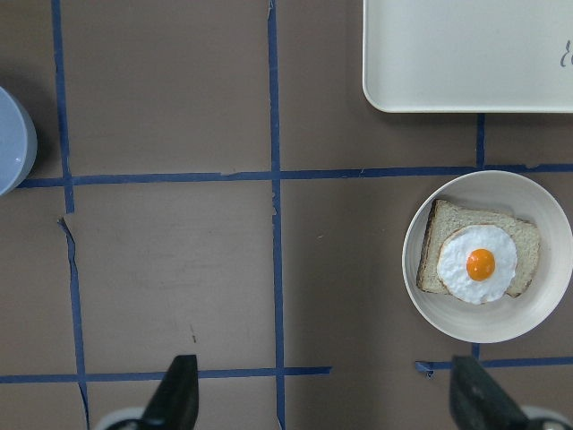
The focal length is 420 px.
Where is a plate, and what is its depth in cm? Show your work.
Pixel: (502, 320)
Edge pixels: (487, 171), (487, 342)
Size in pixels = 342 - 171 = 171 px
Physical size ~ 19.9 cm
Distance = focal length * physical size / size in pixels = 420 * 19.9 / 171 = 48.9 cm
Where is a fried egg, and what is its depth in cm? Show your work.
Pixel: (478, 255)
Edge pixels: (477, 225), (477, 304)
Size in pixels = 304 - 225 = 79 px
Physical size ~ 9.1 cm
Distance = focal length * physical size / size in pixels = 420 * 9.1 / 79 = 48.4 cm
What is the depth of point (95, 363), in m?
0.499
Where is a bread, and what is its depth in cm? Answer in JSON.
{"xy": [446, 219], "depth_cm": 47.0}
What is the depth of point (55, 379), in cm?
50.0
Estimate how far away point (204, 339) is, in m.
0.500
